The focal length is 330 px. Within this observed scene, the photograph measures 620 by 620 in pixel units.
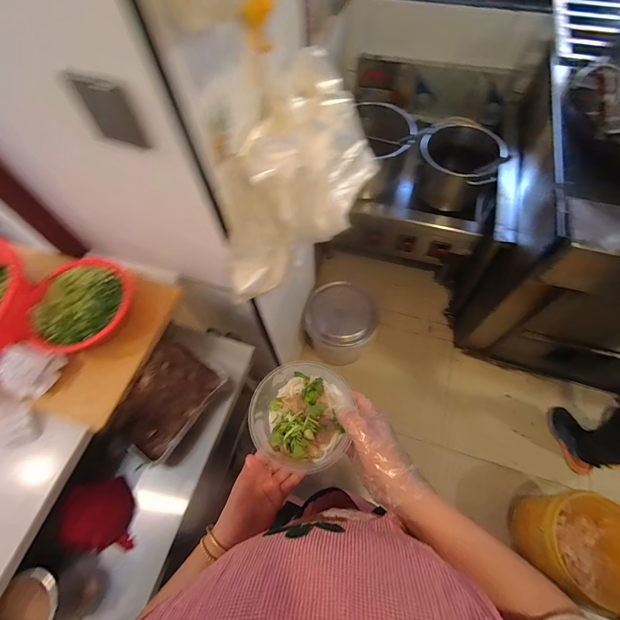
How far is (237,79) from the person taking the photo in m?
0.469

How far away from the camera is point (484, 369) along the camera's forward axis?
1.502 meters

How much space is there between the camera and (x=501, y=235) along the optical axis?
115.7cm

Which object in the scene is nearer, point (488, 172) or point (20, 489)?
point (20, 489)

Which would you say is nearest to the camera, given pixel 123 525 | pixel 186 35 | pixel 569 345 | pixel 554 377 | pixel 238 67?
pixel 186 35

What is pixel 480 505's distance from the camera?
1.249 m

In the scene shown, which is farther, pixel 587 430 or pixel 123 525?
pixel 587 430

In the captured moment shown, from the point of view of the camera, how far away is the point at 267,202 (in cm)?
57.1

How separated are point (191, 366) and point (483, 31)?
68.48 inches

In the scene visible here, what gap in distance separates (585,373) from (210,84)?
1665 mm

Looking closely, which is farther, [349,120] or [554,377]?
[554,377]

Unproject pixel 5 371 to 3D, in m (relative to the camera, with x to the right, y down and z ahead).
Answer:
(-0.521, 0.106, 0.560)

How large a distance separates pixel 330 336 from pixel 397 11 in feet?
4.619

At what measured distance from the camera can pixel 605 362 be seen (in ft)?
4.132

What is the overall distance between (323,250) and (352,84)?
0.830m

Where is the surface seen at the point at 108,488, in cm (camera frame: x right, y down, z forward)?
(-39.3, 34.8, 63.7)

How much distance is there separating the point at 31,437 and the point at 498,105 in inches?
76.03

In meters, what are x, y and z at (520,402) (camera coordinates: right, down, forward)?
(0.911, 0.401, 1.416)

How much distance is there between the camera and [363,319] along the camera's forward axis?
1.318 metres

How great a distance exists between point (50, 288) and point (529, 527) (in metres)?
1.509

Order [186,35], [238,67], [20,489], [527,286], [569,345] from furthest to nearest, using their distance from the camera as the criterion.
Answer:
1. [569,345]
2. [527,286]
3. [20,489]
4. [238,67]
5. [186,35]

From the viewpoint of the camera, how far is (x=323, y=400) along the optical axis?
0.465 m

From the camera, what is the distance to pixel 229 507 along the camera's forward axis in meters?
0.402
